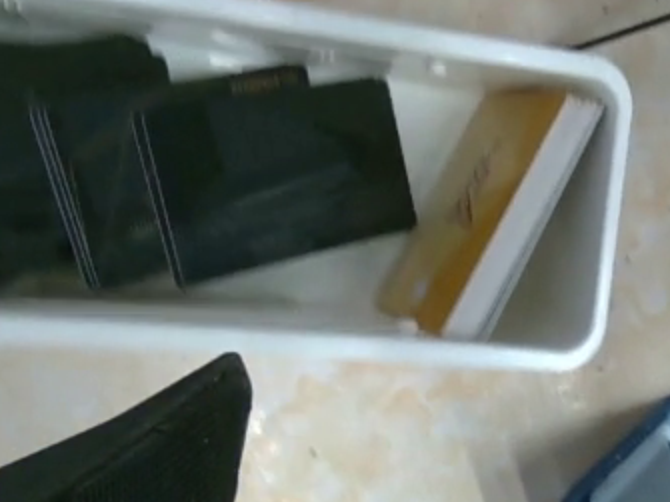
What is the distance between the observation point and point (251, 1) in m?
0.235

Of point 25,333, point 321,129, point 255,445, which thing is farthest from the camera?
point 255,445

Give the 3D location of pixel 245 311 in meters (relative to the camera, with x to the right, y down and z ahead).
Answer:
(-0.027, 0.019, 0.283)

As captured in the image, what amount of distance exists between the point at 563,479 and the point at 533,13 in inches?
7.21

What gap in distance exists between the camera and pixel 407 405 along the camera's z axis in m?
0.321

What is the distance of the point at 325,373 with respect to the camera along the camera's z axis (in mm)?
314

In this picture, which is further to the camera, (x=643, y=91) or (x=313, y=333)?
(x=643, y=91)

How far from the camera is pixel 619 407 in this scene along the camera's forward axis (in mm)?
339

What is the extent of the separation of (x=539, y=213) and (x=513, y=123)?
0.037m

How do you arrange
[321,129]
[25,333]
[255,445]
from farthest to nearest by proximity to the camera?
1. [255,445]
2. [321,129]
3. [25,333]

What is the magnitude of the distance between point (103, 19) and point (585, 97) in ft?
0.474

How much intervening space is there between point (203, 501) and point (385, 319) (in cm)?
17.1

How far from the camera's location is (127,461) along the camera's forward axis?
10.4cm

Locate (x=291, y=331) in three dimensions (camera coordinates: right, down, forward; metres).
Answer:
(-0.011, 0.022, 0.248)

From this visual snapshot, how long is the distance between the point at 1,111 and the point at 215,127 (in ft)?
0.189

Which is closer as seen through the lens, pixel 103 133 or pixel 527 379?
pixel 103 133

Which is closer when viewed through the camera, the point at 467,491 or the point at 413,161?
the point at 413,161

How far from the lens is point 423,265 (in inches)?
11.36

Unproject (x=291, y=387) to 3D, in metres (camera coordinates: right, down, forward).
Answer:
(-0.014, 0.048, 0.312)

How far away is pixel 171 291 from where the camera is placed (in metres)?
0.284

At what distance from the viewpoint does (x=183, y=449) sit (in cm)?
12.0

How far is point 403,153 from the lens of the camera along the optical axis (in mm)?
307

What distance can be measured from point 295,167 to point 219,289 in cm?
5.0
